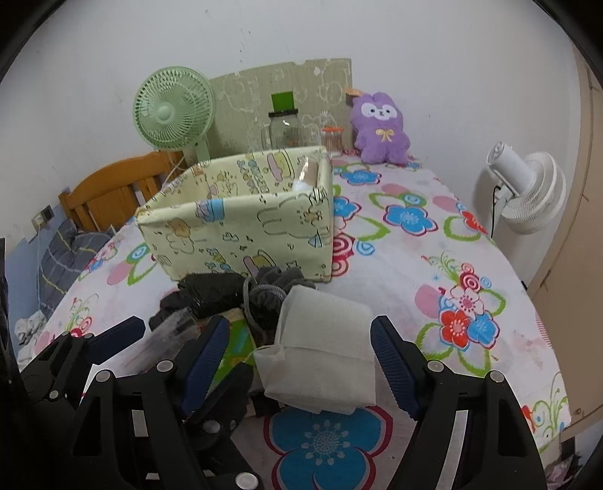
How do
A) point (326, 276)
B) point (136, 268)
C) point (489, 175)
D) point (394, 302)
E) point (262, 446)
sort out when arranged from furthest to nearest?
1. point (489, 175)
2. point (136, 268)
3. point (326, 276)
4. point (394, 302)
5. point (262, 446)

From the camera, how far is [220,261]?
220 millimetres

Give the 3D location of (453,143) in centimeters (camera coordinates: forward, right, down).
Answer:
(54.1, 48.1, -35.7)

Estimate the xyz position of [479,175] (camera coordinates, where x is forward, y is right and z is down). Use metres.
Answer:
(0.582, 0.620, -0.283)

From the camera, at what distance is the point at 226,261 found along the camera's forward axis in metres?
0.220

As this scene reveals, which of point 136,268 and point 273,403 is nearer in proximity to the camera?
point 273,403

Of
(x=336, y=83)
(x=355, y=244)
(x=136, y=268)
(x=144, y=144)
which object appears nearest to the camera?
(x=355, y=244)

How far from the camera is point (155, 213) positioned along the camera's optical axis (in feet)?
0.608

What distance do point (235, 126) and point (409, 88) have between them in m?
0.525

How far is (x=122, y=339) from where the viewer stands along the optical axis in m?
0.126

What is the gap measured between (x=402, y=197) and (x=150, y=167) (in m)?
0.793

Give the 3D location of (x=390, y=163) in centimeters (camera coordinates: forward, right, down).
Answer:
(49.3, 21.7, -22.6)

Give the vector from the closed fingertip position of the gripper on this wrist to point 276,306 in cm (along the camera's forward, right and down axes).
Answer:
(4.3, -1.9, 0.0)

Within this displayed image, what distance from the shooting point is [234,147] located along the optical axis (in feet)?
2.118

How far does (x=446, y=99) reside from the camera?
45.9 centimetres

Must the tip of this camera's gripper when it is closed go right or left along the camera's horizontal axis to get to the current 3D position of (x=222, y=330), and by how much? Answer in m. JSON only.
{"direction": "left", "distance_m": 0.036}

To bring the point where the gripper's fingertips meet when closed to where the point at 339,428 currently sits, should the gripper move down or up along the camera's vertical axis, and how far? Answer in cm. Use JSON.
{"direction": "down", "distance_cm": 7.7}

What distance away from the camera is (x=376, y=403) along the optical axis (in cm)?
13.3

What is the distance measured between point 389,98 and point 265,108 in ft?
1.143

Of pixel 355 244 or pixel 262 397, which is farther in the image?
pixel 355 244

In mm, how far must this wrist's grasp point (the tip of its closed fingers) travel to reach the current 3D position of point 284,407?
70

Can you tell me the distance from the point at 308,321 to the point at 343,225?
0.600 ft

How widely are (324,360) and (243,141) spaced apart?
0.676m

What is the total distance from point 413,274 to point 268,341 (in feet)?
0.515

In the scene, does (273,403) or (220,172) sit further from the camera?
(220,172)

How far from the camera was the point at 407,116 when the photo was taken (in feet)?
1.713

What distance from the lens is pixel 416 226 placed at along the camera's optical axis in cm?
28.5
